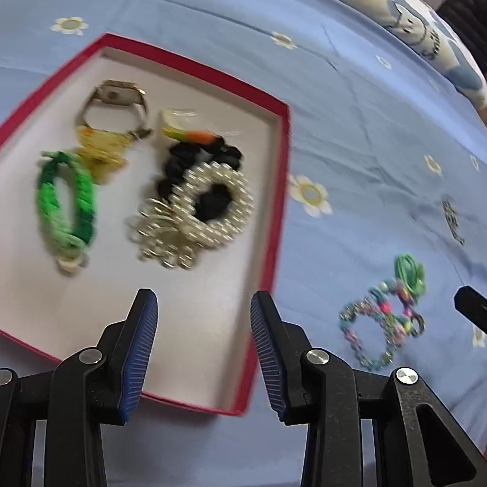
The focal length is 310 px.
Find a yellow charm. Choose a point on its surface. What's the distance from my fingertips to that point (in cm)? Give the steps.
Where the fingertips would meet: at (203, 300), depth ≈ 13.1 cm
Yellow charm: at (102, 149), depth ≈ 20.2 cm
Forward = object depth - fingertip depth = 20.2 - 13.1 = 7.1 cm
Right of the fingertips ≈ -7.0 cm
Down from the fingertips ≈ -8.4 cm
Straight-line distance = √(forward² + right² + down²) = √(7.1² + (-7.0)² + (-8.4)²) = 13.0 cm
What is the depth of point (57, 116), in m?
0.23
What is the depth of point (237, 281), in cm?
21.0
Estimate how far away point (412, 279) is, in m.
0.26
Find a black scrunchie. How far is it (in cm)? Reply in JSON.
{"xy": [185, 154], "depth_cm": 21.3}
